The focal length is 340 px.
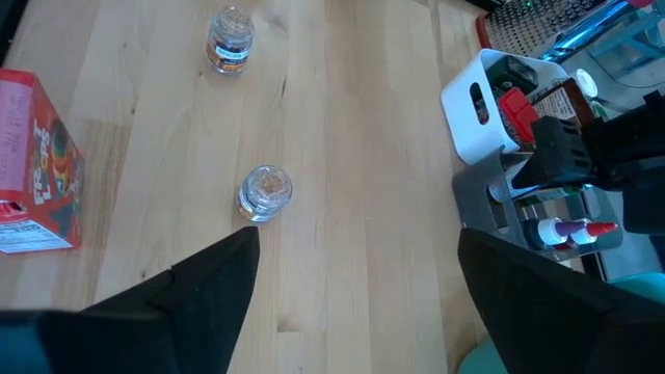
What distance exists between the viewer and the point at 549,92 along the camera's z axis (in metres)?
0.439

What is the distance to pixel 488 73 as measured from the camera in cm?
45.6

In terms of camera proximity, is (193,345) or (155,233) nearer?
(193,345)

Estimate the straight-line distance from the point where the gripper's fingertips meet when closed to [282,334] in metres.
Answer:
0.225

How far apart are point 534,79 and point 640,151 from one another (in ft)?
0.667

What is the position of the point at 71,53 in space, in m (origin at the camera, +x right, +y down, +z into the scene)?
(-0.229, -0.117, 0.296)

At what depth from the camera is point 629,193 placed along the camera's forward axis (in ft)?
0.969

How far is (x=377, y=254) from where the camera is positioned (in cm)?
36.3

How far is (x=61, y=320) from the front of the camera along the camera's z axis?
0.038 m

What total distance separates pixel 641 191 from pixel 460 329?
8.59 inches

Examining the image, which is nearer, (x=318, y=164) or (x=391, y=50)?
(x=318, y=164)

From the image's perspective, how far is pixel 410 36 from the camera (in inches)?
19.91

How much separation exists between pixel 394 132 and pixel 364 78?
3.19 inches

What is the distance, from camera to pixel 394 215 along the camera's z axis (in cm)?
38.9

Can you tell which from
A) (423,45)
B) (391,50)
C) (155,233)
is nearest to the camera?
(155,233)

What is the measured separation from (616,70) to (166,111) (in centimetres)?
382.4

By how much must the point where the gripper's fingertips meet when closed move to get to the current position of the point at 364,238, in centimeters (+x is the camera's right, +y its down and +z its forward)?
(2.6, 3.8, 25.3)

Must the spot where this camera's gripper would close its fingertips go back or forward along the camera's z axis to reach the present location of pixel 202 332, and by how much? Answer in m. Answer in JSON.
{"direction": "back", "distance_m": 0.040}

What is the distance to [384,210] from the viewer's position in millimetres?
386

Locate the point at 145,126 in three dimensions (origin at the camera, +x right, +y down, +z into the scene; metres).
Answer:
(-0.167, -0.053, 0.303)

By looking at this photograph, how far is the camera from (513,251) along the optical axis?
0.085m

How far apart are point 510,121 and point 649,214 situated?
172 mm

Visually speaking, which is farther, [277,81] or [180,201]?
[277,81]

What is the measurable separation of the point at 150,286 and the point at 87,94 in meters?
0.302

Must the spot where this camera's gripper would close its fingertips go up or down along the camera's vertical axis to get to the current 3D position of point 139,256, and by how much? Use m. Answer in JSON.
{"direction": "down", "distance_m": 0.038}

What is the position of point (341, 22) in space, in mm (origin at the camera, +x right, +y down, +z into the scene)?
(15, -219, 452)

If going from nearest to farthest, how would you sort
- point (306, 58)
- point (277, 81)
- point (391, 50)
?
point (277, 81) → point (306, 58) → point (391, 50)
